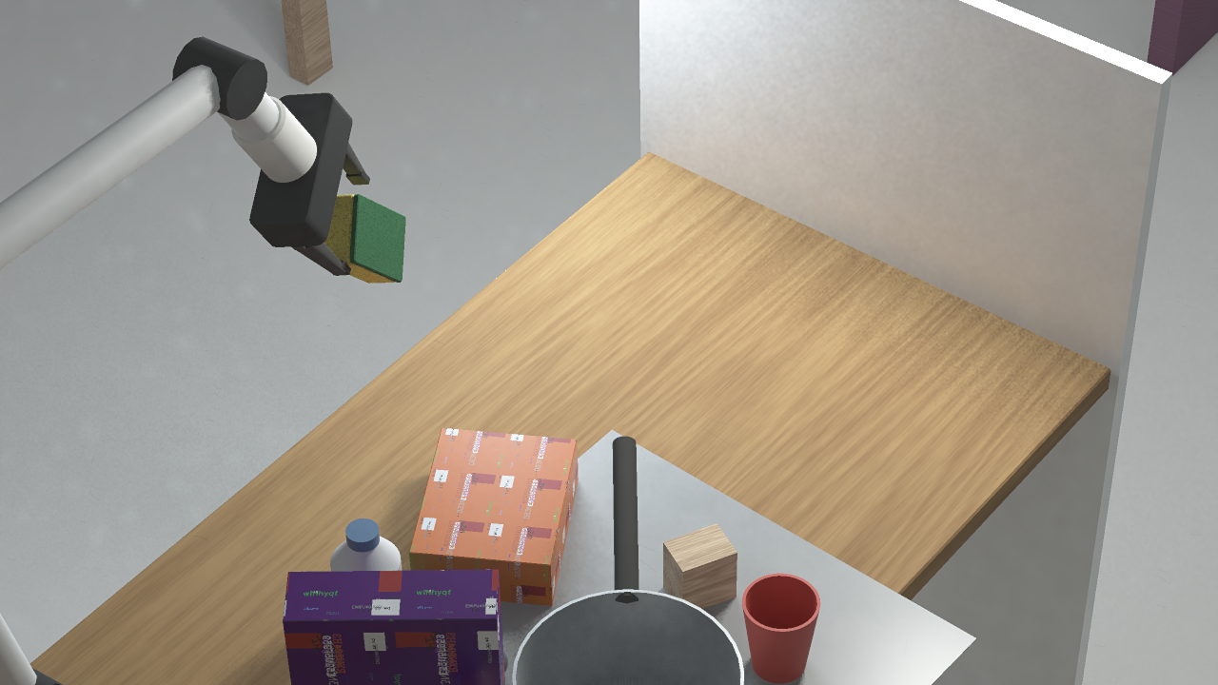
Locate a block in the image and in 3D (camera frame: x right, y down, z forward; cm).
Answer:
[700,567], at (8.5, 20.7, 262.6)

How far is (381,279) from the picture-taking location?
268.0 cm

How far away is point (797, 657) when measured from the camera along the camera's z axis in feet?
8.441

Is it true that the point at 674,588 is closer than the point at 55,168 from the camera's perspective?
No

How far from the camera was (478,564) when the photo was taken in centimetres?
264.6

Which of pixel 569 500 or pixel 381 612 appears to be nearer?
pixel 381 612

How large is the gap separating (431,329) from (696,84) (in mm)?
1259

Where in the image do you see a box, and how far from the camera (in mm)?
[499, 510], 2686 mm

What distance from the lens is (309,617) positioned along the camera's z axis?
2.378m

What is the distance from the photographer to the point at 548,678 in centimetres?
255.4

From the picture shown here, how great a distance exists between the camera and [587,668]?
8.470ft

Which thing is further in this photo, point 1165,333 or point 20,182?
point 20,182

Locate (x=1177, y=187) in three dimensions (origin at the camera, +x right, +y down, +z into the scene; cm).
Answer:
(88.8, -24.2, 445.6)

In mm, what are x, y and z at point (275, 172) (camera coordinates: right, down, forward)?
(-293, -149, 2505)

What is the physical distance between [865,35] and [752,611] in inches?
24.65

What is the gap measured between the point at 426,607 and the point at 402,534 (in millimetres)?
363

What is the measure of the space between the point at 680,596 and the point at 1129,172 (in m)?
0.594

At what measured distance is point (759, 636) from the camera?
255.2cm

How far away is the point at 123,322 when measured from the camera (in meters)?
4.261
